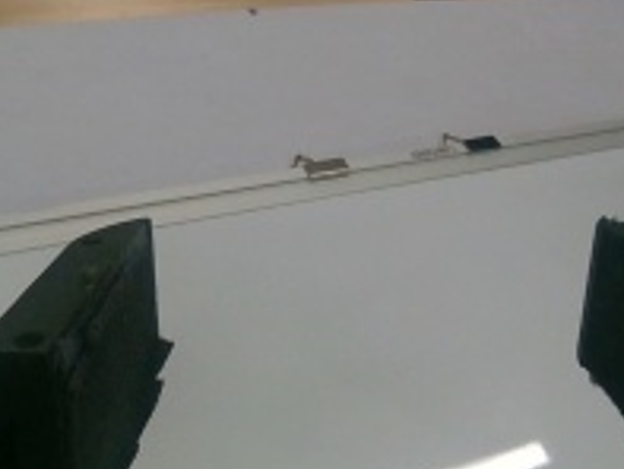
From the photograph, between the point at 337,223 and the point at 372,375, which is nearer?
the point at 372,375

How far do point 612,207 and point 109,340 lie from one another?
0.28 meters

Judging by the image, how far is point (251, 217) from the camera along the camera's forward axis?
26.8cm

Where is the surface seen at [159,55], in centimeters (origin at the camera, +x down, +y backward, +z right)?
(-8.7, -33.6, -7.4)

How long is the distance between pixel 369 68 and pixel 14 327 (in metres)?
0.31

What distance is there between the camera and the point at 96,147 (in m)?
0.29

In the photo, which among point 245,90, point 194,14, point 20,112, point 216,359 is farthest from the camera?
point 194,14

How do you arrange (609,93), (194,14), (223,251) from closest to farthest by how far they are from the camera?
1. (223,251)
2. (194,14)
3. (609,93)

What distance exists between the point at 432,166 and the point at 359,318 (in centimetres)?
9.0

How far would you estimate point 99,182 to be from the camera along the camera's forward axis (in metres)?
0.27

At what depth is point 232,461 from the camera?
0.667ft

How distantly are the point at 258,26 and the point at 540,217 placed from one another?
0.18 metres

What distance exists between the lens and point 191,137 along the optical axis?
0.30 meters

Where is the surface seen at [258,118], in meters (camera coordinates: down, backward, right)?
(-0.053, -0.318, -0.025)

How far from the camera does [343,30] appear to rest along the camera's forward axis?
1.257ft

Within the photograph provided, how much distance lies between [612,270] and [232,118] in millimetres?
238

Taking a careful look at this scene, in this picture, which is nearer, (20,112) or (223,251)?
(223,251)

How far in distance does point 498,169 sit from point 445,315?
91mm

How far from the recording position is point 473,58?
0.39 meters

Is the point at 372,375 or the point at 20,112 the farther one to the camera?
the point at 20,112

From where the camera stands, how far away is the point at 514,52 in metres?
0.40

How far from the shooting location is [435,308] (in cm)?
25.6

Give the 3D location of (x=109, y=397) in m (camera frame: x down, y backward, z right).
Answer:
(0.019, -0.080, -0.024)
